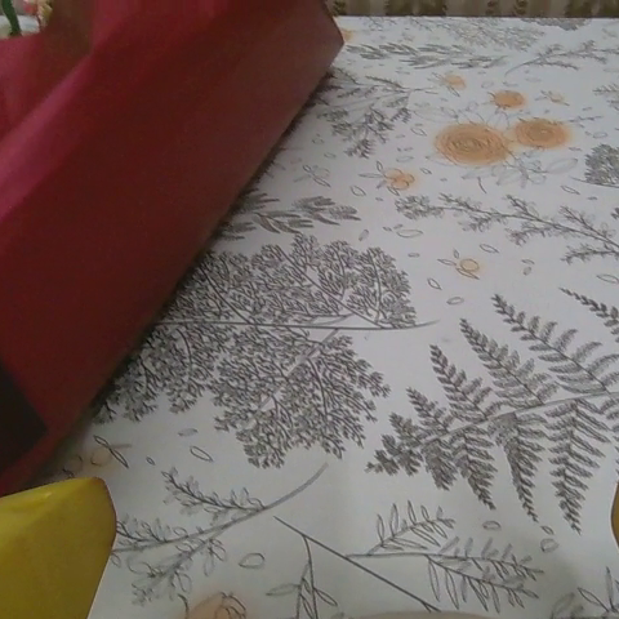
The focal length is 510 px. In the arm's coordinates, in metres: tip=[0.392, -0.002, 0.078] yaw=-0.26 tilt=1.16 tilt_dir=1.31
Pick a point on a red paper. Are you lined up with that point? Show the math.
Red paper: pixel (108, 194)
Where the gripper would land, going straight down: (363, 584)
Gap right in the picture ~ -0.073 m
Gap up in the picture ~ 0.089 m
Picture right, in the arm's axes = (cos(yaw), sin(yaw)) = (cos(-0.26), sin(-0.26)) = (0.966, -0.257)
Picture up, in the arm's axes = (-sin(yaw), cos(yaw)) = (0.257, 0.966)
Move = gap right * picture right + gap up * picture up = -0.073 * (0.966, -0.257) + 0.089 * (0.257, 0.966) = (-0.048, 0.105) m
Target = tip + move = (0.392, -0.002) + (-0.048, 0.105) = (0.344, 0.103) m
Length of the move = sqrt((-0.048)**2 + 0.105**2) = 0.115 m
Lined up (within 0.02 m)? 0.115 >= 0.02, so no
